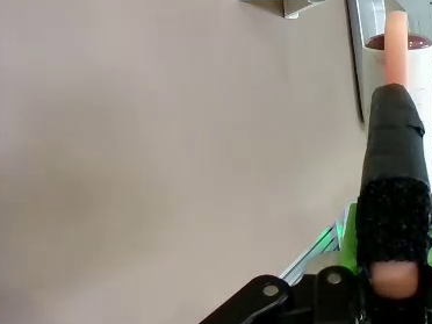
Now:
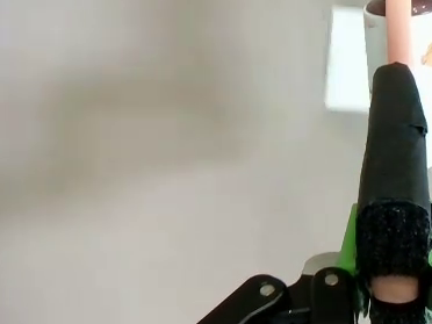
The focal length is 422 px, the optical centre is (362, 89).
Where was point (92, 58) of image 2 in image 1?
out of view
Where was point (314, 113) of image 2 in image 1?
[227, 6]
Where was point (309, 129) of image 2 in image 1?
[228, 18]
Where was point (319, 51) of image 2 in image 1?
out of view
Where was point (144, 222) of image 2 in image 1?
[108, 76]
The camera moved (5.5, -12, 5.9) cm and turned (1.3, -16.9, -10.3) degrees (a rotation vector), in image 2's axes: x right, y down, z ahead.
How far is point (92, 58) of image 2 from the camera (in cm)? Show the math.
Match in image 1: out of view, so can't triangulate
Depth ≈ 22.0 cm
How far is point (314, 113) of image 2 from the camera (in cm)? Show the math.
Match in image 1: (227, 6)
Lens distortion: too large to triangulate
Depth ≈ 41.3 cm
